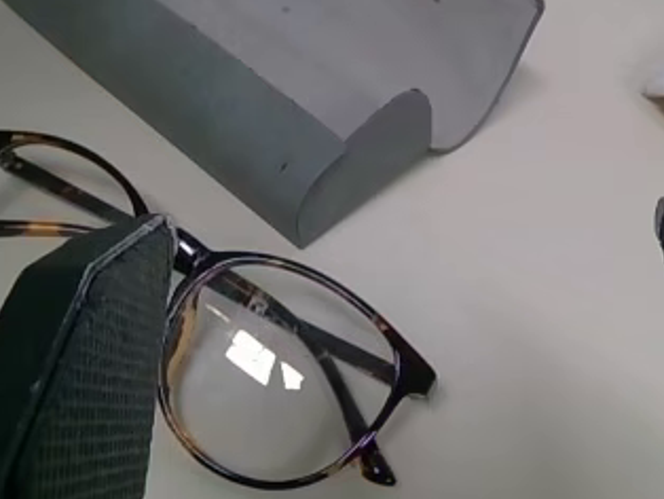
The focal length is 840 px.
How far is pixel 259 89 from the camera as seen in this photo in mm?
220

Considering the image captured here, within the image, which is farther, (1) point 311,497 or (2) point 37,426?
(1) point 311,497

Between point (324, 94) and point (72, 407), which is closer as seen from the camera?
point (72, 407)

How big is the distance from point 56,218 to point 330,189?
0.245ft

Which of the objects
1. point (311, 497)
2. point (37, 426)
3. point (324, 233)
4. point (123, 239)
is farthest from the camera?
point (324, 233)

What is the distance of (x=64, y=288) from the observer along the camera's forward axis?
76mm

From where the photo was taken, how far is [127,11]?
0.793 ft

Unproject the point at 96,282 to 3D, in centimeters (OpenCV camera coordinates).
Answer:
(-2.2, 0.3, 7.7)

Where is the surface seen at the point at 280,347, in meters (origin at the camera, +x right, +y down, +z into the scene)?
(-0.012, 0.024, 0.207)

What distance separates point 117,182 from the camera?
23.9 centimetres

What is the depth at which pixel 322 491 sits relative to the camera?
7.19 inches

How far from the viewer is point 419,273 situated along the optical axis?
0.758ft

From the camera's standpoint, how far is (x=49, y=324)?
71 mm

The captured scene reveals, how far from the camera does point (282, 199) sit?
0.734 ft

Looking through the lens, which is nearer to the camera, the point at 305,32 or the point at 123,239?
the point at 123,239

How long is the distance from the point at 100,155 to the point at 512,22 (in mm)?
140

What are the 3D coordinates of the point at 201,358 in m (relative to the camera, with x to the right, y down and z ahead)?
(-0.031, 0.026, 0.202)

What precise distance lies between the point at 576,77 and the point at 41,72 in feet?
0.629

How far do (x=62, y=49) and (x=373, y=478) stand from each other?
0.175 m

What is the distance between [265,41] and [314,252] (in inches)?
3.91

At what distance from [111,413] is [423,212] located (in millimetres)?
178

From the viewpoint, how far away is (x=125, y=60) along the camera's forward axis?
24.7cm

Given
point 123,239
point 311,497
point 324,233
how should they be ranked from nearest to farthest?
1. point 123,239
2. point 311,497
3. point 324,233
